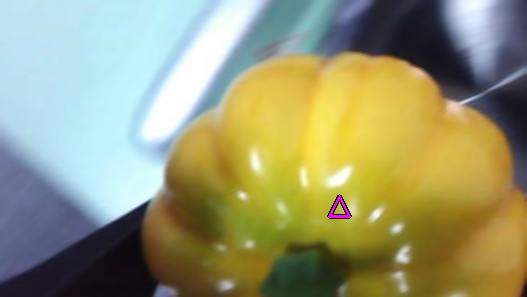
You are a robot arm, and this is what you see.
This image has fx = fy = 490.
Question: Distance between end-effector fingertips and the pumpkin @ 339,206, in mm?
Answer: Measured at the fingertips, my distance to the pumpkin @ 339,206 is 45 mm.

